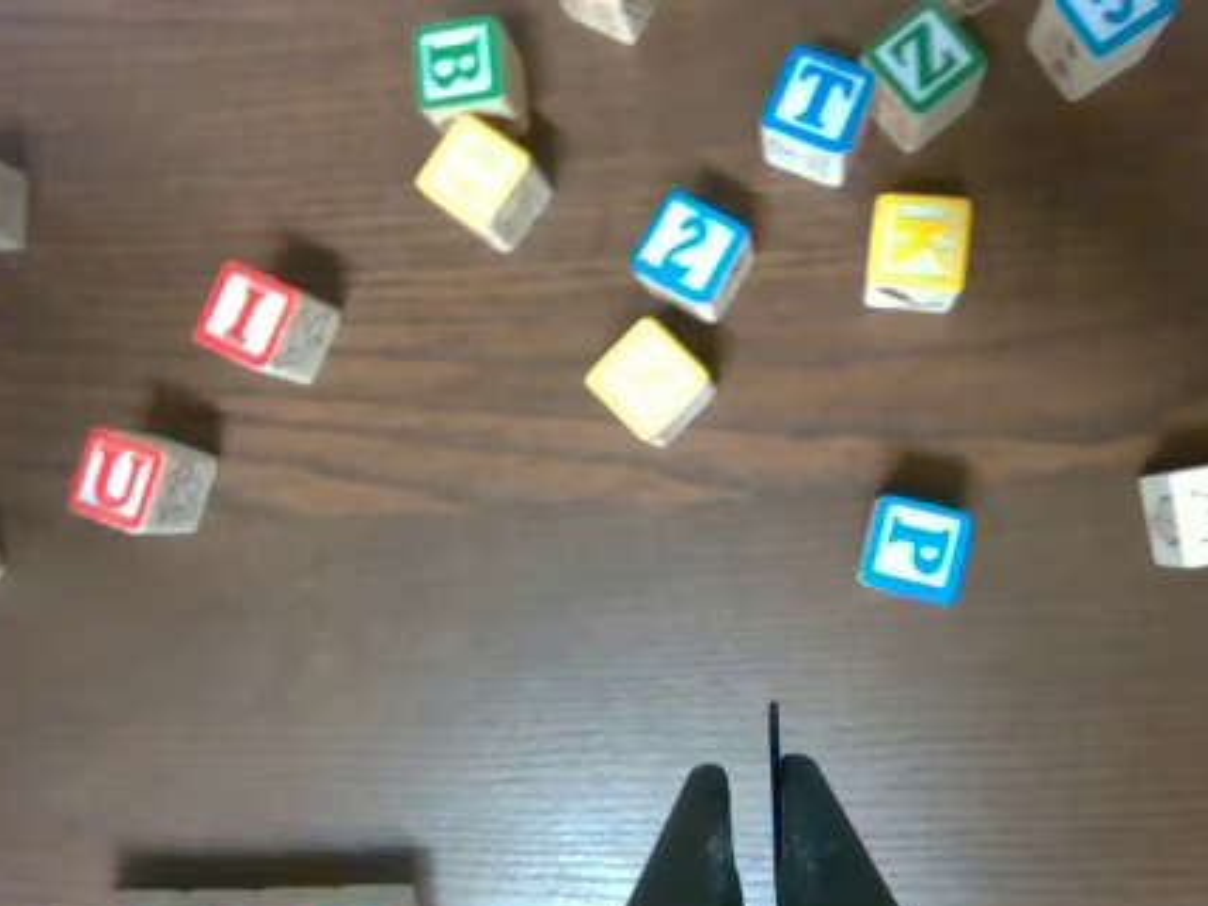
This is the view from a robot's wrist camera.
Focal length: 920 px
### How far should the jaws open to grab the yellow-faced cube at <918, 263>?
Approximately 3.1 cm

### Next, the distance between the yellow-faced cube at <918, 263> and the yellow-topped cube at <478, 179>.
Approximately 15.0 cm

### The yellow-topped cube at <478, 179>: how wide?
Approximately 3.9 cm

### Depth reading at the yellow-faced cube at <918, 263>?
Approximately 29.5 cm

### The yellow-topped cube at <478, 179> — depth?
Approximately 30.9 cm

